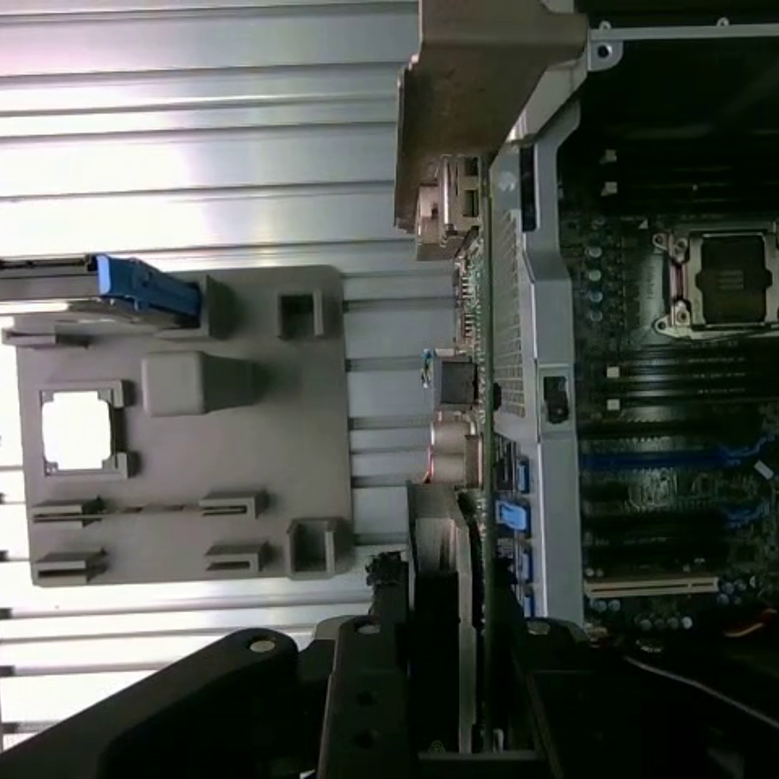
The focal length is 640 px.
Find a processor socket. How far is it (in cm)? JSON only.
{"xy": [729, 268], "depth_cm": 41.4}
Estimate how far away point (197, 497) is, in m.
0.43
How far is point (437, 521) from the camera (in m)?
0.13
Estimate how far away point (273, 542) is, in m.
0.43
